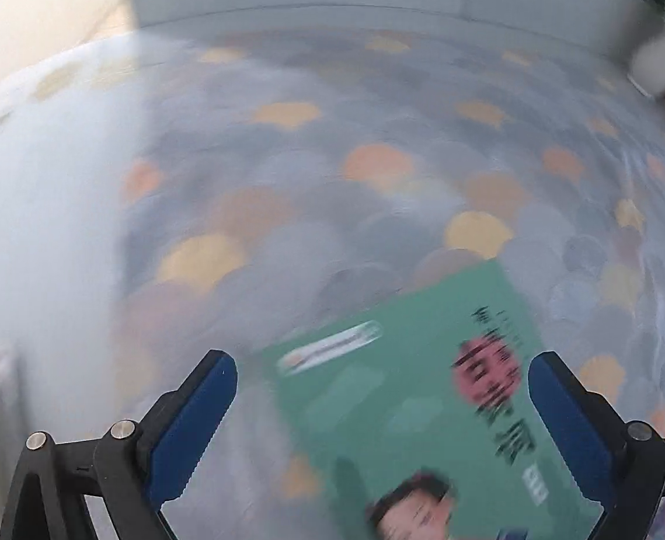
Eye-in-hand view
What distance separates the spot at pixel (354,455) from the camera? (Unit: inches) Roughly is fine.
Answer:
7 in
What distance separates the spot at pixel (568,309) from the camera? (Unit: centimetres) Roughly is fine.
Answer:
21 cm
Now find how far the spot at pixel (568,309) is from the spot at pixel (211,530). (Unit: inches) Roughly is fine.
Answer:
10 in
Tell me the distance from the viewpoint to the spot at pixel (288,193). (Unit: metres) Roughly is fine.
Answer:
0.24 m
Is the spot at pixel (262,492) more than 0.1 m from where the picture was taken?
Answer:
Yes
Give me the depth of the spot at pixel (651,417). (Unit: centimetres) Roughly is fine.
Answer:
17 cm
